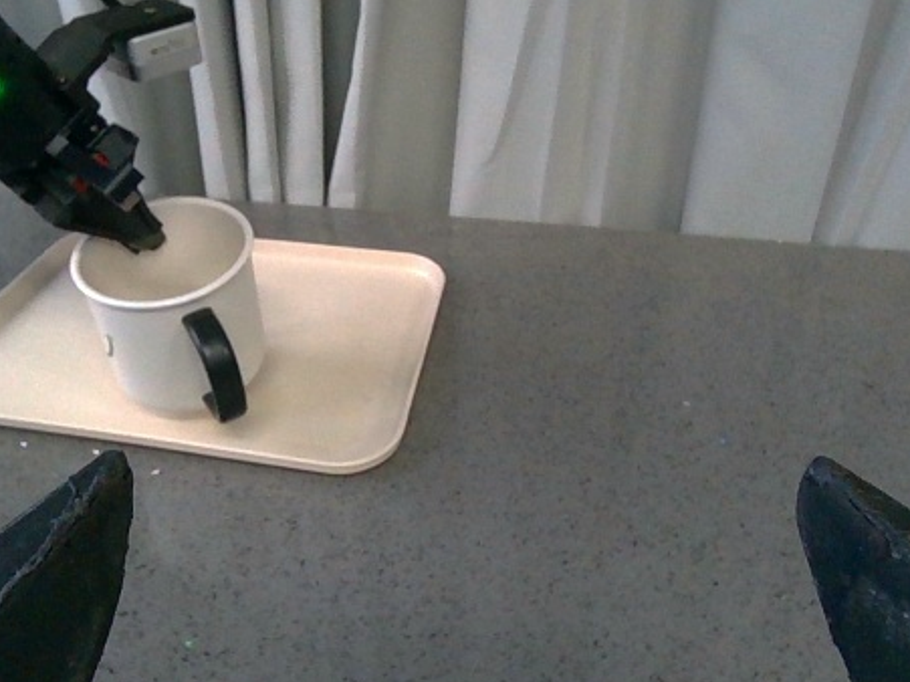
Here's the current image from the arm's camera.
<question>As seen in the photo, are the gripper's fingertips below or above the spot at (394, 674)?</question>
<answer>In the photo, the gripper's fingertips are above the spot at (394, 674).</answer>
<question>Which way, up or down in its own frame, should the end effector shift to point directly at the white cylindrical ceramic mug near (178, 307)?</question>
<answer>It's down.</answer>
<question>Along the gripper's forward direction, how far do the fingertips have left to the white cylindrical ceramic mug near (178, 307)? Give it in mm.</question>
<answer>282 millimetres from the fingertips.</answer>
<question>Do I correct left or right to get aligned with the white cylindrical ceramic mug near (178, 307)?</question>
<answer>The answer is left.</answer>
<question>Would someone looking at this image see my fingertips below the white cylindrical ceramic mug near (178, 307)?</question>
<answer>Yes.</answer>
